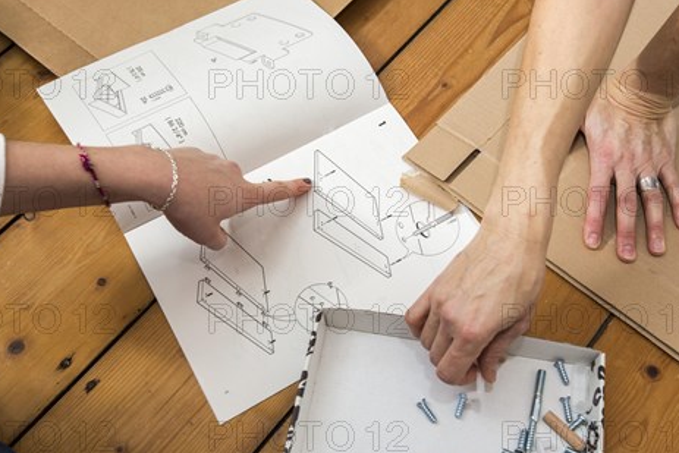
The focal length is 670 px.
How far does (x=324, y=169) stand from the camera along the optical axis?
2.27 ft

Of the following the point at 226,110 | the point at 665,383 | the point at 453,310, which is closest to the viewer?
the point at 453,310

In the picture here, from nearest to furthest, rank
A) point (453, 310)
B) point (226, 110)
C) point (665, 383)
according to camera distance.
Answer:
point (453, 310)
point (665, 383)
point (226, 110)

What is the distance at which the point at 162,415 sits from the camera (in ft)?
1.94

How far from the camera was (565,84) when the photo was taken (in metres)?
0.58

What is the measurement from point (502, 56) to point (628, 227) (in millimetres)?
242

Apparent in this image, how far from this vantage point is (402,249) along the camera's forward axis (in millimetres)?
657

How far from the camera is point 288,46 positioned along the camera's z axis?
0.74 meters

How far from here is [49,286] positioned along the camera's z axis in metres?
0.65

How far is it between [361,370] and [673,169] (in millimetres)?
369

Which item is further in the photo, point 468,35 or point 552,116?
point 468,35

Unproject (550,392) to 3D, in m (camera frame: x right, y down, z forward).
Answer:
(0.18, 0.14, 0.57)

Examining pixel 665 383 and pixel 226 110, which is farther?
pixel 226 110

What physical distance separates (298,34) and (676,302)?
1.56ft

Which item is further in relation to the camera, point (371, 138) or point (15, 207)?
point (371, 138)

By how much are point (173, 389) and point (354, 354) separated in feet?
0.54

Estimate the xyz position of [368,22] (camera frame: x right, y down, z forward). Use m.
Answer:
(0.03, -0.23, 0.78)

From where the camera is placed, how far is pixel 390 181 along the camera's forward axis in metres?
0.69

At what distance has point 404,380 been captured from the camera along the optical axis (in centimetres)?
58

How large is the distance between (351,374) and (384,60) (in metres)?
0.36

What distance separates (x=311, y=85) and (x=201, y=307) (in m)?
0.26

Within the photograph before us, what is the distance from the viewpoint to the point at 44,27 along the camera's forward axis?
760mm

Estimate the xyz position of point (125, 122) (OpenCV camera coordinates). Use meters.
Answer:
(-0.22, -0.11, 0.71)
